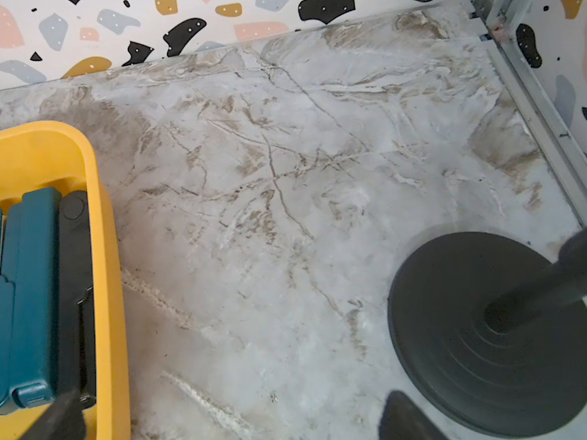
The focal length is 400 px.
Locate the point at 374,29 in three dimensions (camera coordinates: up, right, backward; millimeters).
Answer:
(172, 75, -387)

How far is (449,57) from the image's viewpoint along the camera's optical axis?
37.2 cm

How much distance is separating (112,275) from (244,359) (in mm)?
101

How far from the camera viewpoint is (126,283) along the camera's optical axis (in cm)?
28.9

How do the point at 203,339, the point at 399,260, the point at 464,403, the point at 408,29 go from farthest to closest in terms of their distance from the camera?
the point at 408,29 > the point at 399,260 > the point at 203,339 > the point at 464,403

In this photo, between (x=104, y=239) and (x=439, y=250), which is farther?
(x=439, y=250)

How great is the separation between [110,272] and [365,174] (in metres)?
0.203

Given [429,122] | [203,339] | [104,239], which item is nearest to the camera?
[104,239]

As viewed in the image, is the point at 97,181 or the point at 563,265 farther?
the point at 97,181

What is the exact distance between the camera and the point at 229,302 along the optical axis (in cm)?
28.5

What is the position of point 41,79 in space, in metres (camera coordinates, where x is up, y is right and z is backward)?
(0.145, -0.279, -0.394)

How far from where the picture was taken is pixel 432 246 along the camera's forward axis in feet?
0.941

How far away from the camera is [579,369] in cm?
25.8

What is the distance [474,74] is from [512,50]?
0.304 feet

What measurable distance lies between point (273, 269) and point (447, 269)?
11.5 centimetres

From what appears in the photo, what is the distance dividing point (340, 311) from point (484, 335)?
84mm

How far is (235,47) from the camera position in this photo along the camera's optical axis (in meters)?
0.385

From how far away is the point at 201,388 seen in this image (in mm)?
263

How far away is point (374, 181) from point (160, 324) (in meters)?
0.190

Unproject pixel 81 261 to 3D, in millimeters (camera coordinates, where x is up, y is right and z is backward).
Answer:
(-27, -148, -260)

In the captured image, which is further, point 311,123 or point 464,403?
point 311,123

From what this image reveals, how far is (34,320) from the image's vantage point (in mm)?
241

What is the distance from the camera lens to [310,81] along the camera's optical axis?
0.363 m
